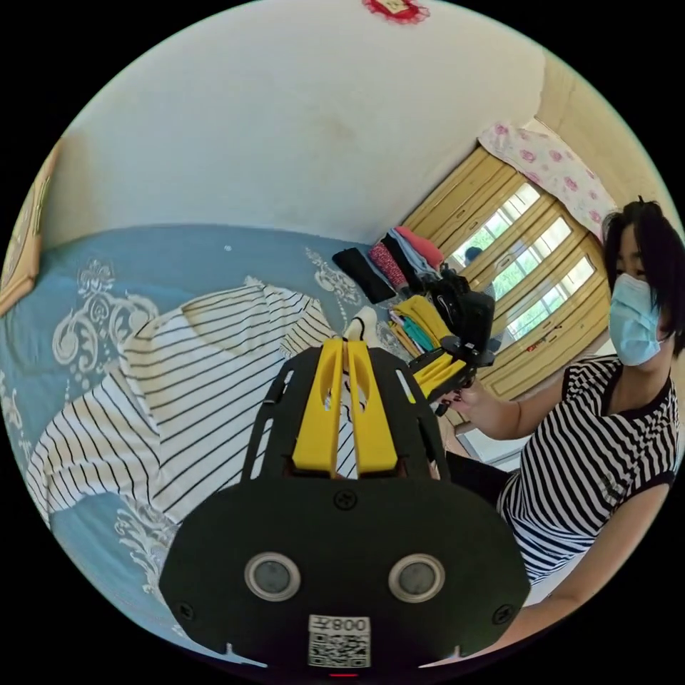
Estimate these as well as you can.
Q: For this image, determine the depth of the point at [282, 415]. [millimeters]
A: 77 mm.
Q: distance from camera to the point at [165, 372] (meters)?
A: 0.270 m.
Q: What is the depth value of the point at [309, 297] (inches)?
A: 25.4 in.
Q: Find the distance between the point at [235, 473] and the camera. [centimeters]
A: 26.6 cm.
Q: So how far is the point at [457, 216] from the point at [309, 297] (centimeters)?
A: 163.0 cm.
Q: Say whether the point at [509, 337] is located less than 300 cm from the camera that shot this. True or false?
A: True.
